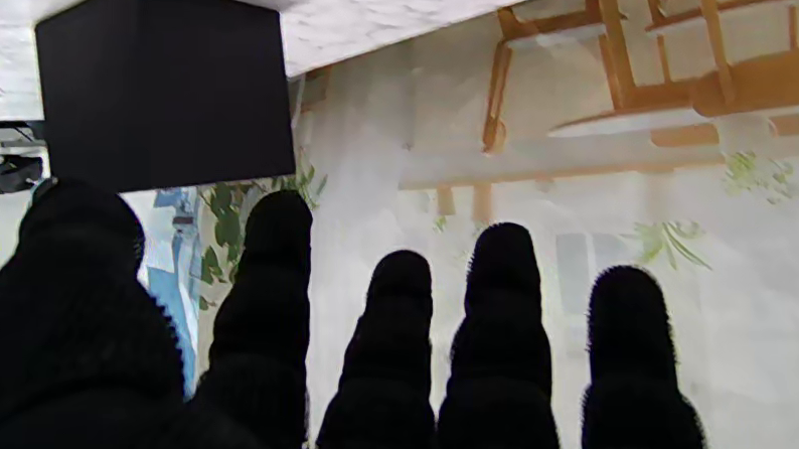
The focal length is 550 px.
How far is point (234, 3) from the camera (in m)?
0.442
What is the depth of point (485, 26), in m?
0.748
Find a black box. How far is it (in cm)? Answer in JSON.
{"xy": [159, 55], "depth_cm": 38.5}
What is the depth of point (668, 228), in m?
0.589
